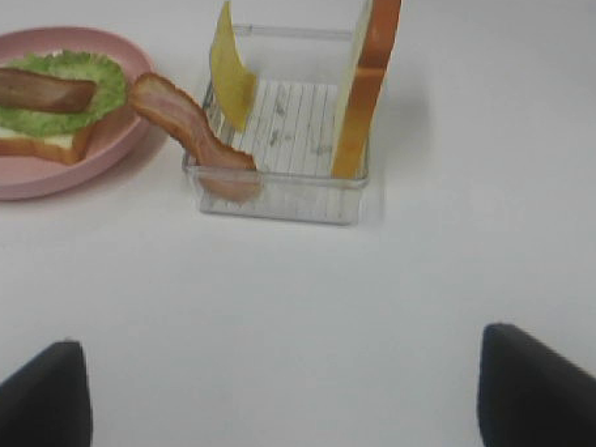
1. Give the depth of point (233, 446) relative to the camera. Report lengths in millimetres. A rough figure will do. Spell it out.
Three hundred seventy-three millimetres
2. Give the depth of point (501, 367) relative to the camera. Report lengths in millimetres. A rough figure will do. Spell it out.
One hundred twelve millimetres
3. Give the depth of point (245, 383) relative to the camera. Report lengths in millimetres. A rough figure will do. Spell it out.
Three hundred ninety-nine millimetres
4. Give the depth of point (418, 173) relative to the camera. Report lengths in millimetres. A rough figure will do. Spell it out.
Five hundred twenty-three millimetres
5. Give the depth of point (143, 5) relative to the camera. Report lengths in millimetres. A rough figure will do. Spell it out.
Six hundred eighty-six millimetres
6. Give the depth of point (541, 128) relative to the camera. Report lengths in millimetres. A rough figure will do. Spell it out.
Five hundred sixty-one millimetres
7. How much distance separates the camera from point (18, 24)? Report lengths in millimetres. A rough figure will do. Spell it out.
Six hundred sixty-one millimetres
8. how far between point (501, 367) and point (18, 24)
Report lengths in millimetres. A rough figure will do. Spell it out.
Six hundred seventy-six millimetres
